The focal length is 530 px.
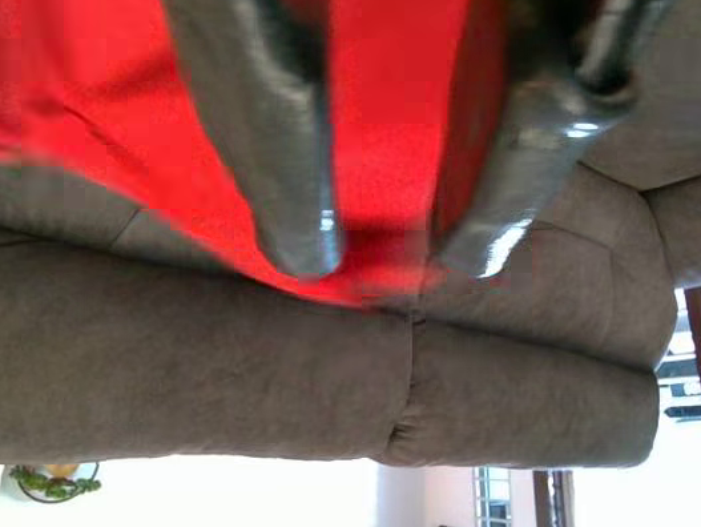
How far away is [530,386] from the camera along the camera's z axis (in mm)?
867

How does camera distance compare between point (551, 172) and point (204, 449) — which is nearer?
point (551, 172)

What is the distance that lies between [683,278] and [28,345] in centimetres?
118.2

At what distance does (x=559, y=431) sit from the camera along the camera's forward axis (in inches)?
36.01

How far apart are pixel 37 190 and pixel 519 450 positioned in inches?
31.83

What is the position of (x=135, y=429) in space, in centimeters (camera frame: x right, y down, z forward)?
(-22.7, 17.5, 55.3)

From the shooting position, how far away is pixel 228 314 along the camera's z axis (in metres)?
0.59

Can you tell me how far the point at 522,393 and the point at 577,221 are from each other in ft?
1.05

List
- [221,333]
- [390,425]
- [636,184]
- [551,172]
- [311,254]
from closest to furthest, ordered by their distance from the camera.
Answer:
[551,172]
[311,254]
[221,333]
[390,425]
[636,184]

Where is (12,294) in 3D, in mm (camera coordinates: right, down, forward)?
(-306, 29, 479)

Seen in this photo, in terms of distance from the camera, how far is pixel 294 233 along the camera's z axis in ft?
0.26

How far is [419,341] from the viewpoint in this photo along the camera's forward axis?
2.589 feet

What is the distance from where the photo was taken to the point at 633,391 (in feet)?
3.38

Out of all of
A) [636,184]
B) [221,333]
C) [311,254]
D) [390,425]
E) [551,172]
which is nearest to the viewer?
[551,172]

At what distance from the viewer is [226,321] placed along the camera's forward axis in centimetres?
58.8

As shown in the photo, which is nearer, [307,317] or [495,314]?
[307,317]

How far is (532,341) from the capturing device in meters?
0.92

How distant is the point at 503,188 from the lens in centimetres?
6.5

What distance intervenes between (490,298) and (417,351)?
0.554 feet

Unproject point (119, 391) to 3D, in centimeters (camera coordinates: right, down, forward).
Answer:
(-23.2, 12.9, 52.8)

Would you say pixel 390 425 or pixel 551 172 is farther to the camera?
pixel 390 425

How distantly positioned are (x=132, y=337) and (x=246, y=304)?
5.10 inches

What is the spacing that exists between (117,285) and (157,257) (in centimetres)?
5.1
